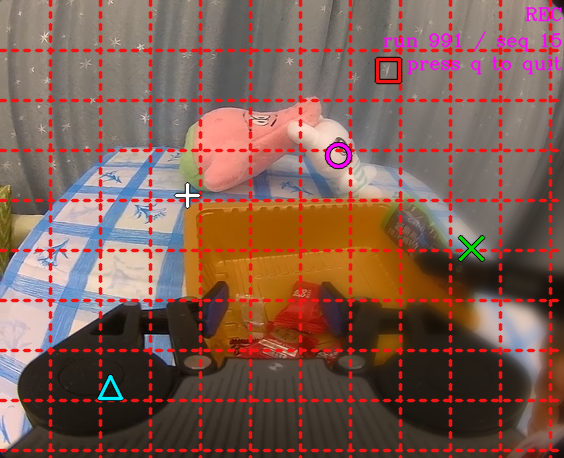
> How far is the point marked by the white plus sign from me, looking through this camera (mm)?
410
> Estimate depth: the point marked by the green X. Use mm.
404
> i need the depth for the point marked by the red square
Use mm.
499
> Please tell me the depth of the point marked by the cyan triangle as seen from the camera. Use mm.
43
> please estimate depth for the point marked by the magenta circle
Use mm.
375
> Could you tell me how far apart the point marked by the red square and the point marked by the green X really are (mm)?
431
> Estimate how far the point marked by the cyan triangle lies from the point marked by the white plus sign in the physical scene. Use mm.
390
